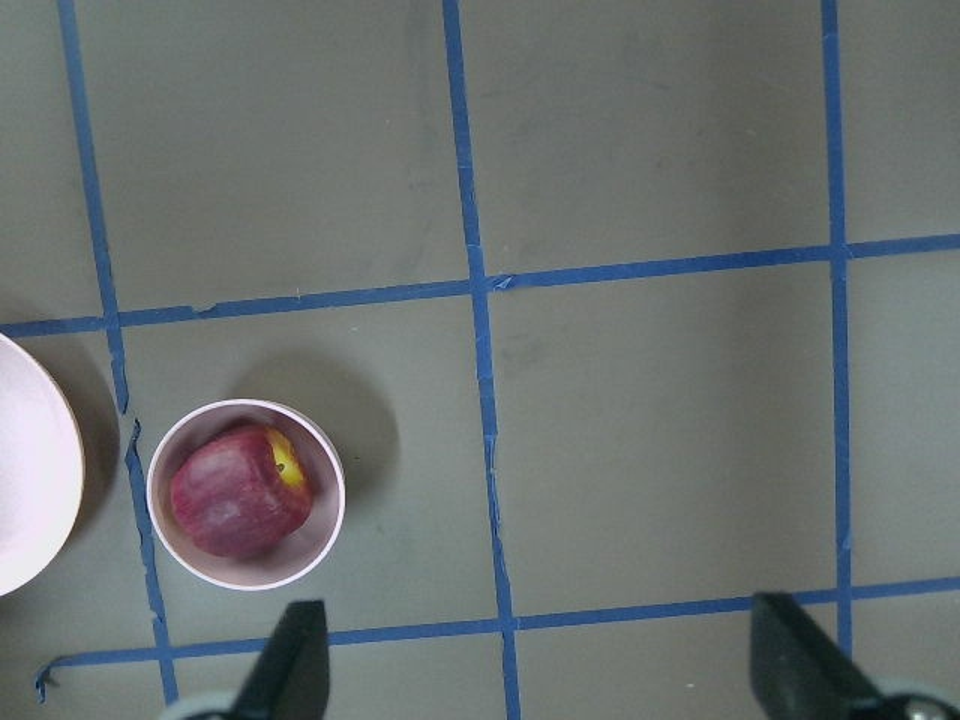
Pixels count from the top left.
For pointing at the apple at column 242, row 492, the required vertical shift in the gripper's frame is down.
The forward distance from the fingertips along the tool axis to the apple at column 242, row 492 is 24.0 centimetres.
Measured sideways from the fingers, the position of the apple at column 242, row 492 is 15.4 centimetres to the left.
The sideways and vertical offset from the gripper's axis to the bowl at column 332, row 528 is 10.9 centimetres to the left and 7.6 centimetres down.
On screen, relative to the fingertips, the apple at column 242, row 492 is higher.
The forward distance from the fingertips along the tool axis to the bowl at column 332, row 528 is 27.1 centimetres.
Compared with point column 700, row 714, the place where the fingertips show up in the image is higher.
